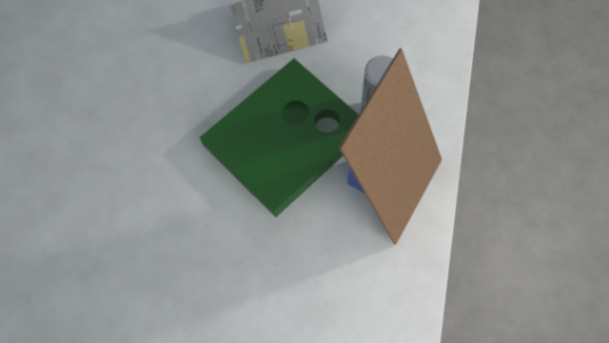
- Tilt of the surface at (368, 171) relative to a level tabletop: 68 degrees
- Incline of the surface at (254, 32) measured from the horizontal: 40 degrees
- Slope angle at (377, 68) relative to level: 0 degrees
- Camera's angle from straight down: 23 degrees
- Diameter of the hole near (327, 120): 0.041 meters
